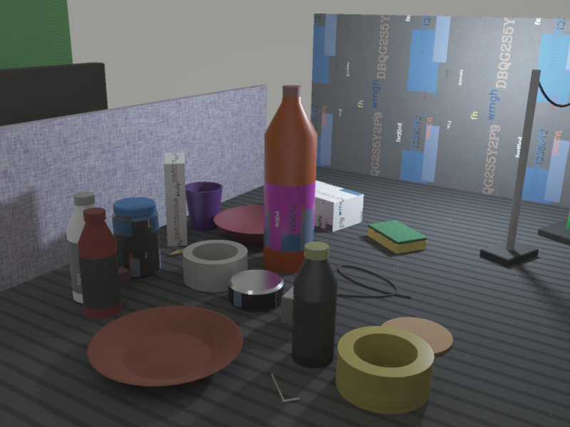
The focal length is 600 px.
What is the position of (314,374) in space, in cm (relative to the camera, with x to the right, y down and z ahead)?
(3.7, 20.0, 74.2)

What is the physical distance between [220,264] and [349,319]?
0.219m

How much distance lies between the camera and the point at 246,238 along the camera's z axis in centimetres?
110.8

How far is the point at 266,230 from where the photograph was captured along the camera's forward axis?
3.364 feet

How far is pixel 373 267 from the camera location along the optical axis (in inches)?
41.69

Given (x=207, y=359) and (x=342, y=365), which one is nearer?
(x=342, y=365)

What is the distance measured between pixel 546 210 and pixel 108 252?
101.3cm

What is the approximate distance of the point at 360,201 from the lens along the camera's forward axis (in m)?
1.263

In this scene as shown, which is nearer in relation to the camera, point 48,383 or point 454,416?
point 454,416

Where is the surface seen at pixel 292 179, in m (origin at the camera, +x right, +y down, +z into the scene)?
(0.012, -0.055, 0.975)

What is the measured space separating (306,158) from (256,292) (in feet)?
0.775

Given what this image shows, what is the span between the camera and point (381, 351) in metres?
0.754

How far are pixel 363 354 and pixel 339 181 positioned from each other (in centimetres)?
87.9

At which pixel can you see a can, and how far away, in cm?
(256, 290), 88.3 cm

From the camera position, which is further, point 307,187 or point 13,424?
point 307,187

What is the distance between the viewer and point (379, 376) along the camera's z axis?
65.9cm

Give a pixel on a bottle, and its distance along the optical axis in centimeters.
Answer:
[314, 309], 72.9 centimeters

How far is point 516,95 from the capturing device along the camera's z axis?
4.618ft

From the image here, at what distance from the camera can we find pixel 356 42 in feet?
5.187
